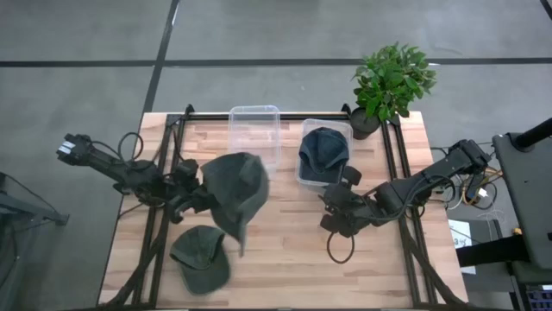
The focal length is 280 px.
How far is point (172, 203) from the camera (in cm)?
56.9
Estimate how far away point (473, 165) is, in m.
0.64
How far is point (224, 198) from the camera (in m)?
0.63
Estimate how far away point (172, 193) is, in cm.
65.1
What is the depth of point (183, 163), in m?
0.63
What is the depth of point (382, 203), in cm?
63.7
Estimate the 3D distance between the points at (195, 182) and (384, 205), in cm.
45.0
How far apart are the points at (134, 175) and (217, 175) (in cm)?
20.2
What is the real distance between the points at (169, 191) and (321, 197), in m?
0.42
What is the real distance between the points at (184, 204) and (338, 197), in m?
0.38
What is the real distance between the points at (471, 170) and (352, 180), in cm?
28.0
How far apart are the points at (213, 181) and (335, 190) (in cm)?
32.0
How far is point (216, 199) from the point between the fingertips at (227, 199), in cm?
2.3
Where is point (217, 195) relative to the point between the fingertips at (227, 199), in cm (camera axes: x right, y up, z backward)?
-2.2, 1.0, -0.2
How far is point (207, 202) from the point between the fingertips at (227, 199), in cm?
4.8
